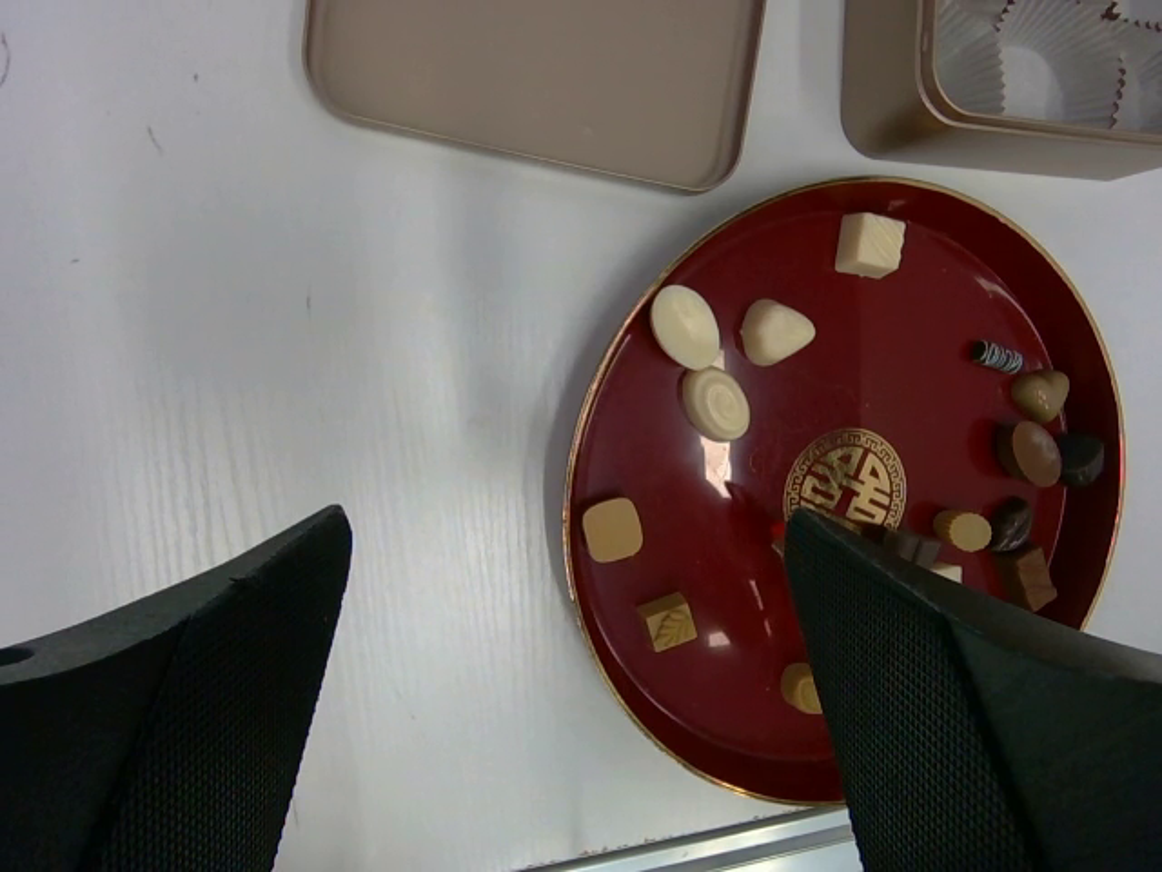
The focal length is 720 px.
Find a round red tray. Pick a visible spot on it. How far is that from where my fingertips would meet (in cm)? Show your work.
Where the fingertips would meet: pixel (566, 527), depth: about 14.9 cm
Round red tray: pixel (885, 386), depth: about 35.5 cm
Ahead = object depth - fingertip depth = 35.5 - 14.9 = 20.6 cm
Right of the fingertips: about 15.4 cm
Down from the fingertips: about -4.5 cm
Straight-line distance = sqrt(ahead^2 + right^2 + down^2) = sqrt(20.6^2 + 15.4^2 + (-4.5)^2) = 26.1 cm
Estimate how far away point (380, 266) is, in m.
0.295
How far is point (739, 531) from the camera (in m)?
0.344
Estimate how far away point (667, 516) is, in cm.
33.5
